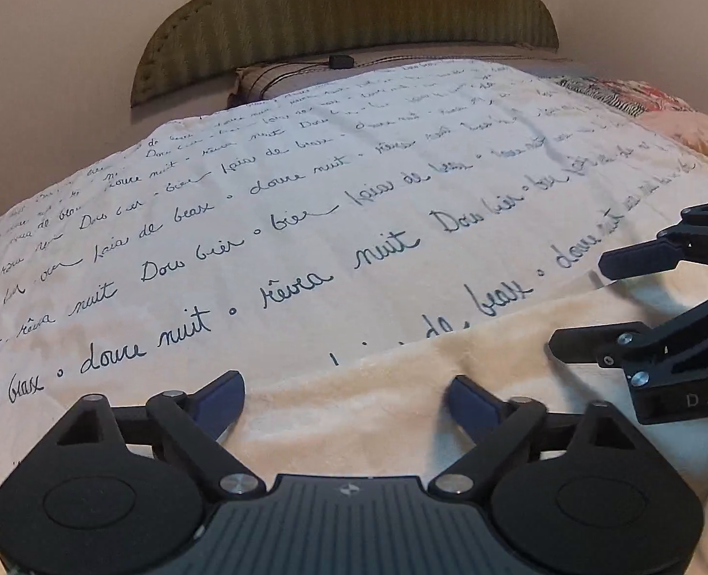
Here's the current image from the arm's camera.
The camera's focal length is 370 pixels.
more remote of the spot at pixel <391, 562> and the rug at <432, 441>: rug not visible
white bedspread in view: yes
